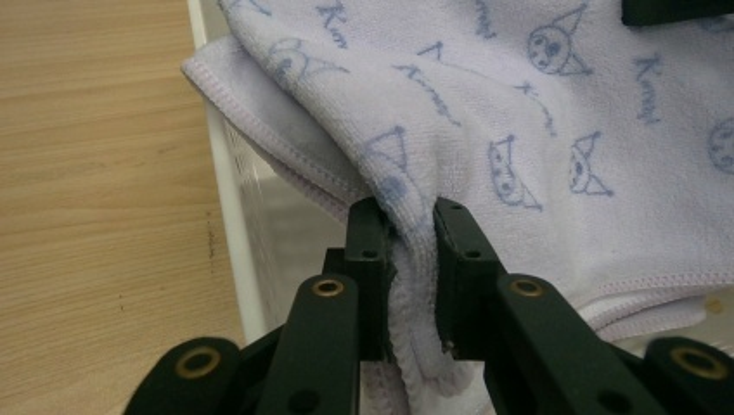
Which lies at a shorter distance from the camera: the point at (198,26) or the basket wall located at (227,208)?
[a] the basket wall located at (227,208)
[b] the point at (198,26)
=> a
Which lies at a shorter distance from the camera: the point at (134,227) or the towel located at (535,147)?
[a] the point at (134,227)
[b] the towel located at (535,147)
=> b
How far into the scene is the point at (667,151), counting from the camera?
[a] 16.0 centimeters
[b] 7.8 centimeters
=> a
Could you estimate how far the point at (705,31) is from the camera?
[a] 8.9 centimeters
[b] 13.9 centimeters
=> b
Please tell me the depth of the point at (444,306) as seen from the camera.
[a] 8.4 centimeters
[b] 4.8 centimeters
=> a
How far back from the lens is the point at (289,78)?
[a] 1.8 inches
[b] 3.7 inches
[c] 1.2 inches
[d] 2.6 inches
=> b
